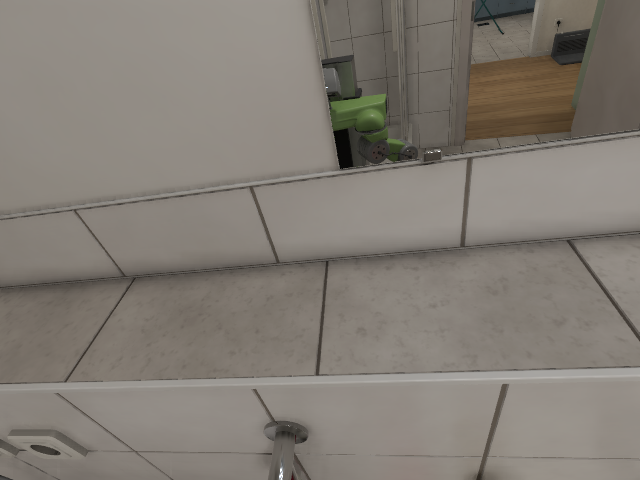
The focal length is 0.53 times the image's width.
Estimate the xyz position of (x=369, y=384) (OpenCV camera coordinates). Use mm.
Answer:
(48, 141, 338)

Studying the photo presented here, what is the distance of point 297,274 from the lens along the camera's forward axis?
473 millimetres

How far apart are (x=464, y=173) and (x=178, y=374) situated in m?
0.388

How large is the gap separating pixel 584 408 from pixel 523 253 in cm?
17.2

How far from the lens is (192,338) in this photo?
1.381ft

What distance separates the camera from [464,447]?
1.387ft

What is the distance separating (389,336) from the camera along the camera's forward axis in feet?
1.218

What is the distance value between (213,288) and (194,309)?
0.127ft

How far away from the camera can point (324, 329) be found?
1.293ft

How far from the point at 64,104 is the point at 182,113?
0.128 metres

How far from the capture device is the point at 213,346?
40.6 centimetres

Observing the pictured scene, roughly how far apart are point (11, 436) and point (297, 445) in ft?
1.359

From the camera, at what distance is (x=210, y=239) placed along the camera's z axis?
1.564ft

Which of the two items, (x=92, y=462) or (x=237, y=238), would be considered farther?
(x=92, y=462)

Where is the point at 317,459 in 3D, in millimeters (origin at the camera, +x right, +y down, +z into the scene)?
(-4, 309, 487)

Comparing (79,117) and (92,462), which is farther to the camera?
(92,462)

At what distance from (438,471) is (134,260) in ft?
1.734

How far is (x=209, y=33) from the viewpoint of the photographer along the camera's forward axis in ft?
1.041

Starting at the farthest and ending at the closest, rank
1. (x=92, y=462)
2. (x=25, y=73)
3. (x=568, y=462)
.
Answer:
1. (x=92, y=462)
2. (x=568, y=462)
3. (x=25, y=73)

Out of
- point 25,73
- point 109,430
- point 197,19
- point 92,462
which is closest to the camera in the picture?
point 197,19

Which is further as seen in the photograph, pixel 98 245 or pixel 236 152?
pixel 98 245

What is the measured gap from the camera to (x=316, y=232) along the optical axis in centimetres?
45.4

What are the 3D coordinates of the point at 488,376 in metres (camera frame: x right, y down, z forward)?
(0.155, 0.125, 0.318)
